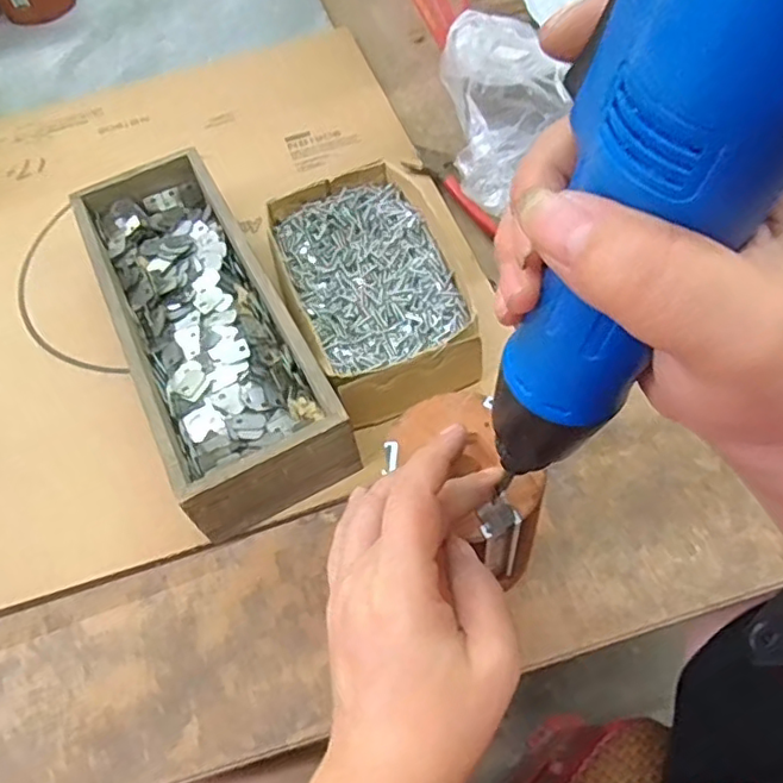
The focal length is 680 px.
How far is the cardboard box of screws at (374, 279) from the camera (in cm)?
46.8
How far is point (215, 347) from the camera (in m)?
0.43
